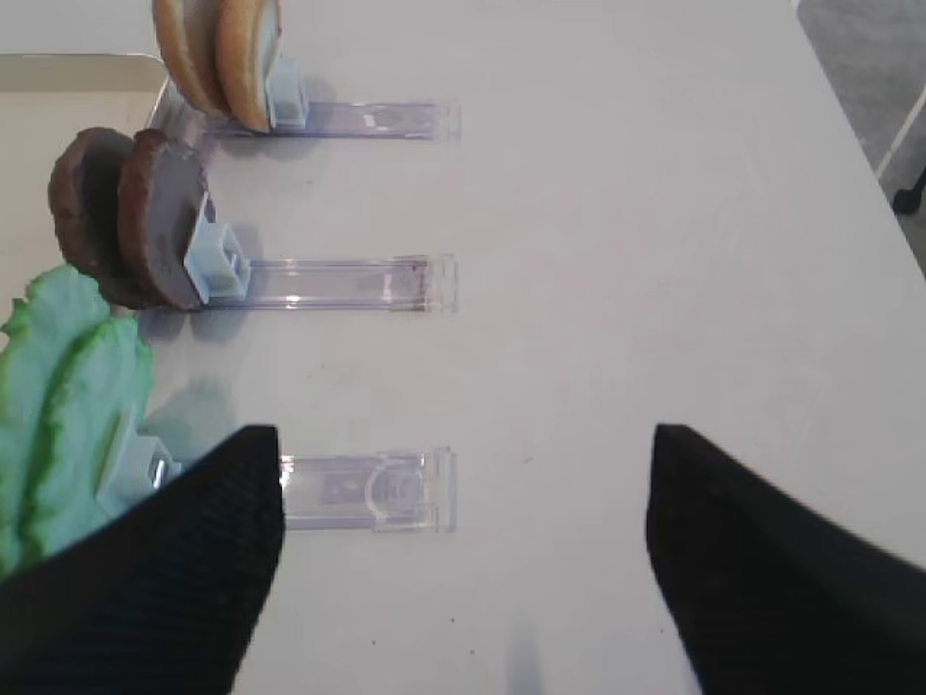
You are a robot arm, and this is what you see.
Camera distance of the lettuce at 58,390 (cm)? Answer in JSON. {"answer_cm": 22.5}
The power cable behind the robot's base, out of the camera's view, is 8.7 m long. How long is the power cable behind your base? The power cable behind my base is 8.7 m long.
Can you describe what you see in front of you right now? I see a pale tabletop with three clear plastic rails running across it, each with a white holder. Toy burger parts stand upright along the left side: buns at the top, brown patties in the middle and green lettuce below. My two dark gripper fingers show at the bottom of the view, and there is some grey floor at the upper right.
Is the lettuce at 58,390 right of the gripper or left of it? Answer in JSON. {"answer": "left"}
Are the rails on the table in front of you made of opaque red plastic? No, they're clear, colourless plastic.
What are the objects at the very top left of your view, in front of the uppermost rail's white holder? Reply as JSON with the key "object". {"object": "toy burger buns"}
